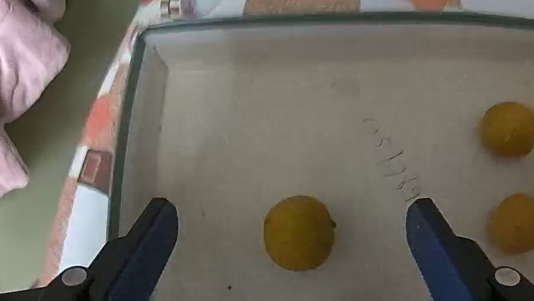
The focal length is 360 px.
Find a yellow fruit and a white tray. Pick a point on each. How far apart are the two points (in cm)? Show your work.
Yellow fruit: pixel (296, 228), depth ≈ 12.1 cm
White tray: pixel (247, 113), depth ≈ 16.5 cm
Difference in the image plane ≈ 4.4 cm
Depth difference = 16.5 − 12.1 = 4.4 cm
Distance = √(difference in the image plane² + depth difference²) = √(4.4² + 4.4²) = 6.2 cm
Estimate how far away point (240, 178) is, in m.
0.153
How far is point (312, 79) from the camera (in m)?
0.170
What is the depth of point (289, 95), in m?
0.168
